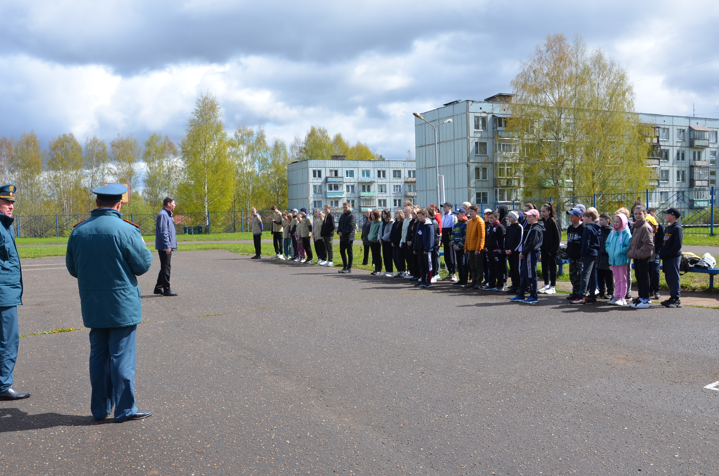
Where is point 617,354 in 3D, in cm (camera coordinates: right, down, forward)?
(304, 137, 675)

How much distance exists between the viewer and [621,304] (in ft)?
33.3

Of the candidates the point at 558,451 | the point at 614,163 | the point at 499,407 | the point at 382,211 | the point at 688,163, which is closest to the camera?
the point at 558,451

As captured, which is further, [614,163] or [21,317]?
[614,163]

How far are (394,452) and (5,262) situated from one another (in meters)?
4.13

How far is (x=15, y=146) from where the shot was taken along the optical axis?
201 feet

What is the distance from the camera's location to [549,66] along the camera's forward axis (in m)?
42.3

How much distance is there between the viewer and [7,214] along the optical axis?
548 cm

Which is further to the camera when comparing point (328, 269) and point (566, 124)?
point (566, 124)

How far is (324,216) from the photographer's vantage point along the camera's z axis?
1896 centimetres

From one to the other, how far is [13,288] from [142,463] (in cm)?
259

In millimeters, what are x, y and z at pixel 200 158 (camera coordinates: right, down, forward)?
(-15198, -7606, 53766)

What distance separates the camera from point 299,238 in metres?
20.7

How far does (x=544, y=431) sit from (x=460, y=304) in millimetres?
6173

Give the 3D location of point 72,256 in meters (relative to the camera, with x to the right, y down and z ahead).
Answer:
(-2.45, 0.16, 4.77)

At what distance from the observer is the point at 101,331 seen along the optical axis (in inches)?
186

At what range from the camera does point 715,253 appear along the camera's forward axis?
62.2ft

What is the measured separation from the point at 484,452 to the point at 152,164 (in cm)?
7210

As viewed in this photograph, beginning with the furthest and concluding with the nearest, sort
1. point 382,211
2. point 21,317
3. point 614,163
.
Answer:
point 614,163 > point 382,211 > point 21,317

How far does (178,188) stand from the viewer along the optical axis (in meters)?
57.1

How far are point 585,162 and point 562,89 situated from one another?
572cm

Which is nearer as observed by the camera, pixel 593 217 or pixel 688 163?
pixel 593 217

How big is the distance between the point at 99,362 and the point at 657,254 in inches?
381
